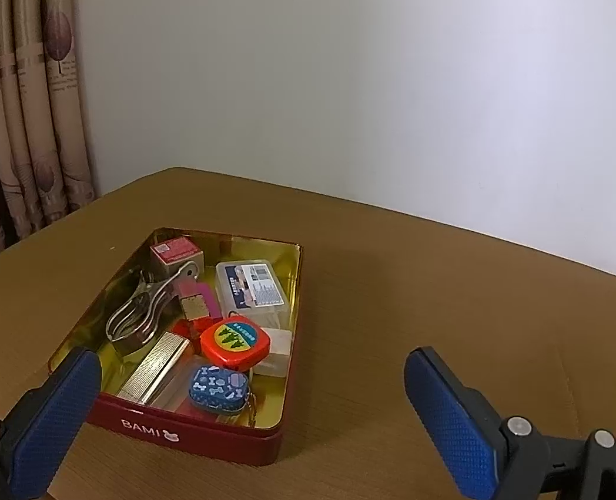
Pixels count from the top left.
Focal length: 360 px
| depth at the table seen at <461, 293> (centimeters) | 43 |
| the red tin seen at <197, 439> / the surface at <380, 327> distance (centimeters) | 22 |
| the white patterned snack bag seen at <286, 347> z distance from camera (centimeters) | No white patterned snack bag in this image. |
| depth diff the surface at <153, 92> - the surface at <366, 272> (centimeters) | 22 |
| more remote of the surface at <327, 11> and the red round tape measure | surface at <327, 11> |
